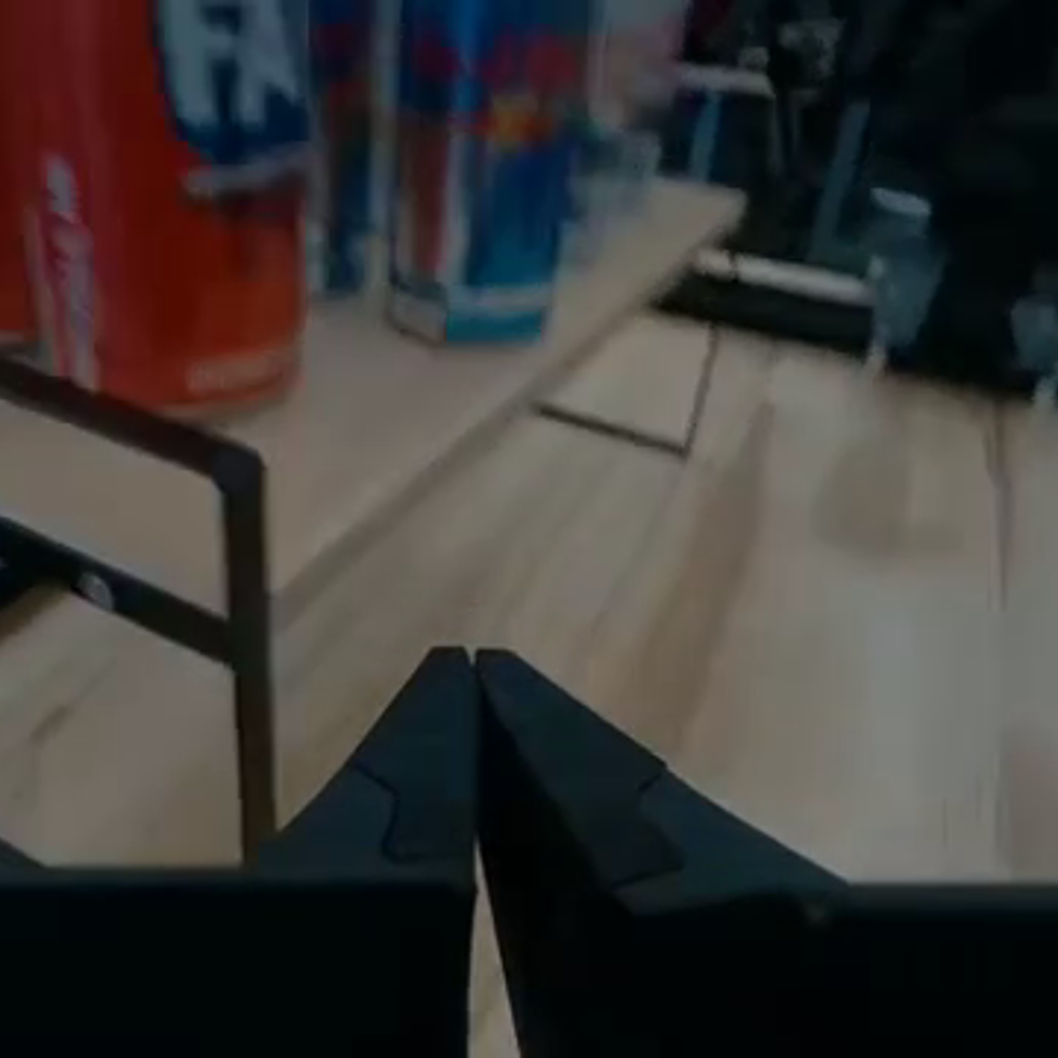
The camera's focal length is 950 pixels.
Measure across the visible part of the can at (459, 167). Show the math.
Physical span ≈ 4.7 cm
Endpoints: (397, 165), (567, 173)
Span in the image = sqrt((567 - 397)^2 + (173 - 165)^2) = 170 px
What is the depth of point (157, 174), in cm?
19.2
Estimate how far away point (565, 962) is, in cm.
6.9
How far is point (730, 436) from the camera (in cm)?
57.5
